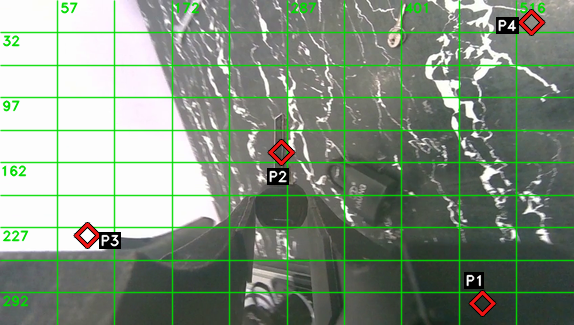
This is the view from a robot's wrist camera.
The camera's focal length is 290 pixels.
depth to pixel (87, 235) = 0.600 m
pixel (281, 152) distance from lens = 0.139 m
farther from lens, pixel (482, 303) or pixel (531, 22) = pixel (531, 22)
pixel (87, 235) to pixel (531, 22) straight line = 0.743 m
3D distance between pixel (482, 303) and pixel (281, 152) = 0.113 m
